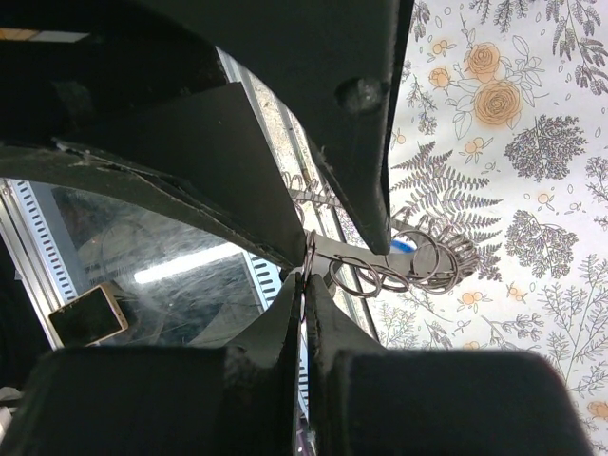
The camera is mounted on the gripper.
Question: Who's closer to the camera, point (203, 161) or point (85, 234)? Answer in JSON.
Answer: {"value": "point (203, 161)"}

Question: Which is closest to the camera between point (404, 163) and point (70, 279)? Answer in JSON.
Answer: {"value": "point (404, 163)"}

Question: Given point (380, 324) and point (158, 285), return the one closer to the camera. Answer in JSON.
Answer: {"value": "point (380, 324)"}

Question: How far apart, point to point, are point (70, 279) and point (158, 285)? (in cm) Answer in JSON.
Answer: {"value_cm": 18.5}

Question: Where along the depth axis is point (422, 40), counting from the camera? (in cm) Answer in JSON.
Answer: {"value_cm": 34.8}

